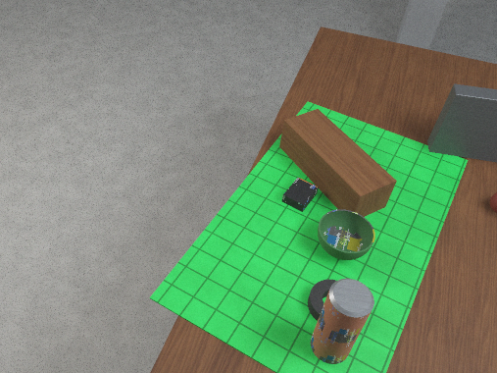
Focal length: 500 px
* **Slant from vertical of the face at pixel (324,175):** 0 deg
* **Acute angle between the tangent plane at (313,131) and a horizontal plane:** 0 deg
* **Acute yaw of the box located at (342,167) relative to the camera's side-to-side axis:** 58 deg
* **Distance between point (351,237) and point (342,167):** 11.7 centimetres
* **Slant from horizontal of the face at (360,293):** 0 deg
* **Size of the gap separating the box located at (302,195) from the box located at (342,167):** 1.1 centimetres
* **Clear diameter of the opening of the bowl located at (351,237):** 8.2 centimetres
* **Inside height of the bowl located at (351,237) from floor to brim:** 3.4 centimetres
